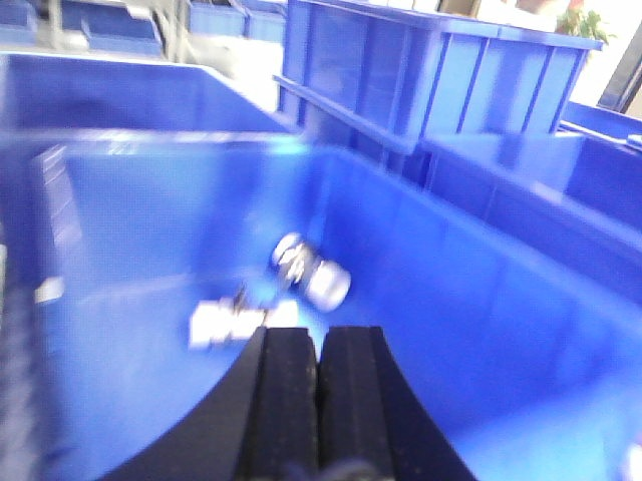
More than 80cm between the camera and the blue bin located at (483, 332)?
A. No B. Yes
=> A
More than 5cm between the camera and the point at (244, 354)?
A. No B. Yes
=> B
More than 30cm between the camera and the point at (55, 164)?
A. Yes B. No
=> A
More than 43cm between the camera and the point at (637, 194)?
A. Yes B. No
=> A
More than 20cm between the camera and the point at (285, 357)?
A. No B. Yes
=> A
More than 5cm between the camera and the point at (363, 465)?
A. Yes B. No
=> A
